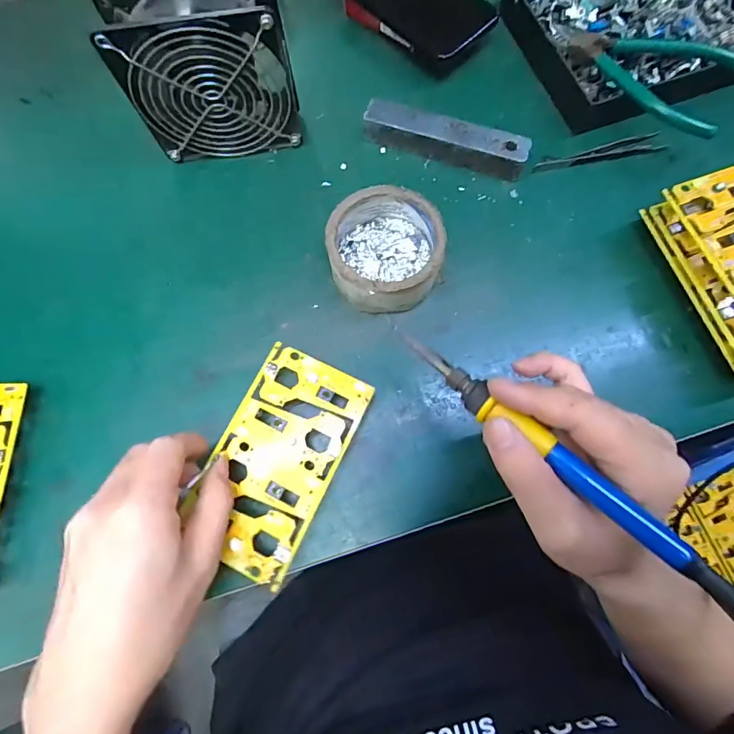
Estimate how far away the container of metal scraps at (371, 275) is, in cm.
32.9
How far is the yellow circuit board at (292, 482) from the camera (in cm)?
28.8
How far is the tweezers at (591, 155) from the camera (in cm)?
37.4
